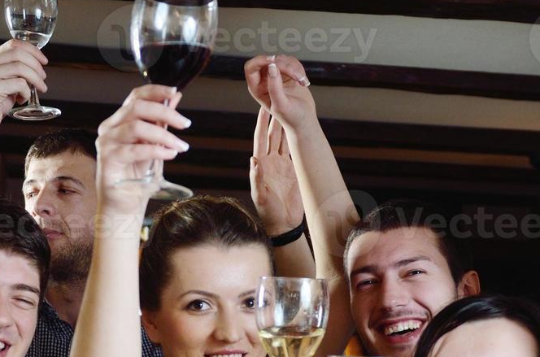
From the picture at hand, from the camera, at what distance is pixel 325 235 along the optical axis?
7.13ft

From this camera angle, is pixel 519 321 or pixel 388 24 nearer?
pixel 519 321

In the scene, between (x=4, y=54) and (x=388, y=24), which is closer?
(x=4, y=54)

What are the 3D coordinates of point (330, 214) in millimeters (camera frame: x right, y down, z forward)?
(121, 73, 2175)

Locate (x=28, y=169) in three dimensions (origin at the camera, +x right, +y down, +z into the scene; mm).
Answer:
(-621, -24, 2721)

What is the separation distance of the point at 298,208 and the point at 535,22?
8.14 ft

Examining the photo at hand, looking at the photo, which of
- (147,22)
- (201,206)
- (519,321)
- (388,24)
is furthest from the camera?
(388,24)

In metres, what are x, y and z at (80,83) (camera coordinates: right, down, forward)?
(-1.02, -0.51, 5.71)

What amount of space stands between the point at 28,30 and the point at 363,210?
5048mm

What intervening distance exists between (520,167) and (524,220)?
1.68 m

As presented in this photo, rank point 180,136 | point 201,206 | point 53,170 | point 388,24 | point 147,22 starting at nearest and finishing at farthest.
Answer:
point 147,22, point 201,206, point 53,170, point 388,24, point 180,136

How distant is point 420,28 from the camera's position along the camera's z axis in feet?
15.8

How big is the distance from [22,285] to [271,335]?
1.47 ft

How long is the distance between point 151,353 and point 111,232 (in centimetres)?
121

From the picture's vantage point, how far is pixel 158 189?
117cm

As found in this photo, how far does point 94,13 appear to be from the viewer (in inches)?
181

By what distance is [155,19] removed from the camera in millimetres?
1210

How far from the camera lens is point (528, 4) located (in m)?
4.03

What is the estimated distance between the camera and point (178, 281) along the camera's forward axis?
1.68 m

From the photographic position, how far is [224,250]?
1.69 m

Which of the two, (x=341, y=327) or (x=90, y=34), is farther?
(x=90, y=34)

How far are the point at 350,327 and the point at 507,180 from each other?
18.8ft

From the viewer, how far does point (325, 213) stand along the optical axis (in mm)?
2165
